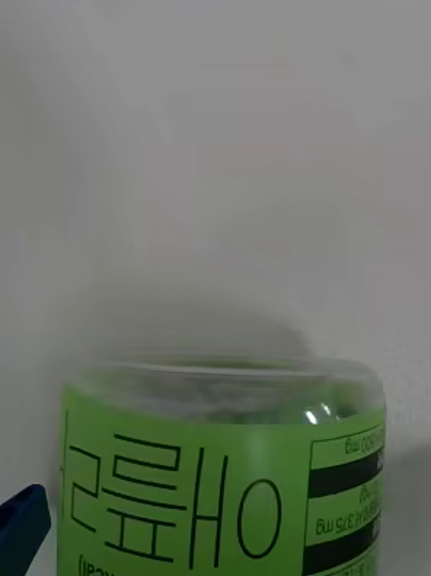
- Estimate the distance between the camera and the point at x=207, y=551.
- It's 84 millimeters away.
- Which is the more distant of the point at x=141, y=274 and the point at x=376, y=427?
- The point at x=141, y=274 is further away.
- From the camera's point of view, is the point at x=153, y=543 or the point at x=200, y=88 farther away?
- The point at x=200, y=88 is more distant.
- Depth to the point at x=319, y=57, please.
- Approximately 151 millimeters.
- From the camera, how far is the point at x=15, y=117?
- I'd say 151 millimeters.
